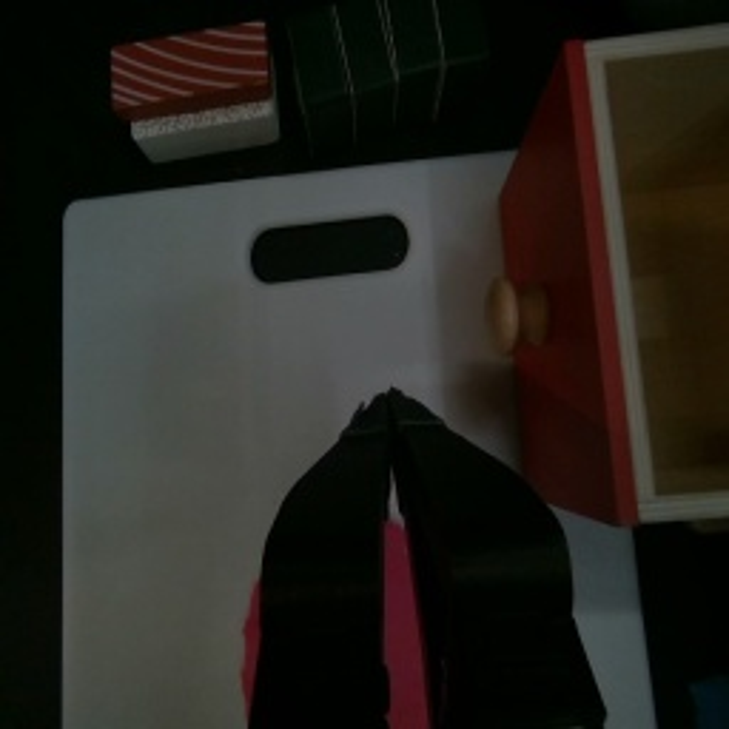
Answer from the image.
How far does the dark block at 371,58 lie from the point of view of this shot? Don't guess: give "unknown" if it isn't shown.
About 21.7 cm.
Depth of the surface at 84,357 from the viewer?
About 23.4 cm.
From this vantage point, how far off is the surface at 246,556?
About 22.2 cm.
